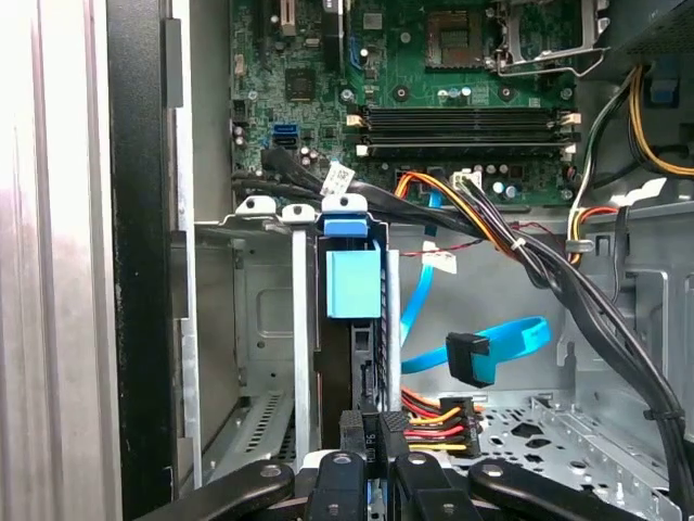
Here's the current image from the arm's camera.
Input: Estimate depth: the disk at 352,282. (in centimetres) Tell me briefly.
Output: The depth of the disk at 352,282 is 16.7 centimetres.
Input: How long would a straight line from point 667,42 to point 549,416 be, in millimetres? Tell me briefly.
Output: The segment joining point 667,42 and point 549,416 has a length of 246 millimetres.
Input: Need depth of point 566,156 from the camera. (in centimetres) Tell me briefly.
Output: The estimated depth of point 566,156 from the camera is 30.6 centimetres.
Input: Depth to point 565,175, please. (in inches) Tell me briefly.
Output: Relative to the camera, point 565,175 sits at a depth of 11.8 inches.
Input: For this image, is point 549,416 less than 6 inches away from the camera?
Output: no
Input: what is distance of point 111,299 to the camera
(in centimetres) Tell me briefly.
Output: The camera sees point 111,299 at a depth of 32.2 centimetres.
